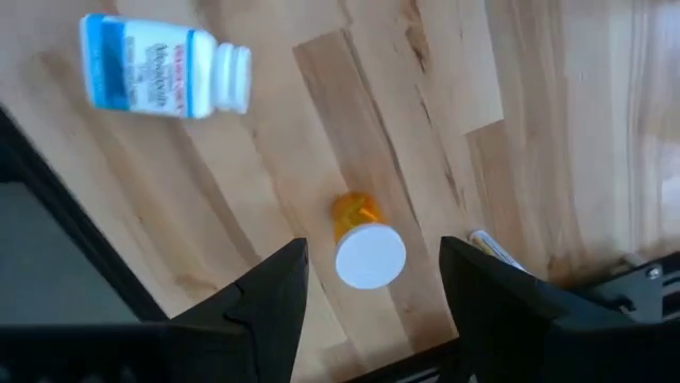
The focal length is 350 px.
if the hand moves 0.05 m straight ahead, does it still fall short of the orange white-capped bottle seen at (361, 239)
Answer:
Yes
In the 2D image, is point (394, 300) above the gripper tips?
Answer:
No.
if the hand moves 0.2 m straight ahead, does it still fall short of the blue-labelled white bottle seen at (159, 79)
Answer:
No
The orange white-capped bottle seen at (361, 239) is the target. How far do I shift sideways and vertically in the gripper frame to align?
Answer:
The in-plane displacement from the gripper axis to the orange white-capped bottle seen at (361, 239) amounts to 0.001 m left and 0.044 m down.
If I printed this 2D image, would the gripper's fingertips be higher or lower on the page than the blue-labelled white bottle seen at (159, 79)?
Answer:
The gripper's fingertips are lower in the 2D image.
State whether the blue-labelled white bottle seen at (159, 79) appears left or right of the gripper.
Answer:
It's left for the blue-labelled white bottle seen at (159, 79).
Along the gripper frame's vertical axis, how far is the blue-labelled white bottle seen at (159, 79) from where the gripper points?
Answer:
Offset is 0.048 m up.
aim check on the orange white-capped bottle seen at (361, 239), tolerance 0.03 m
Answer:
No
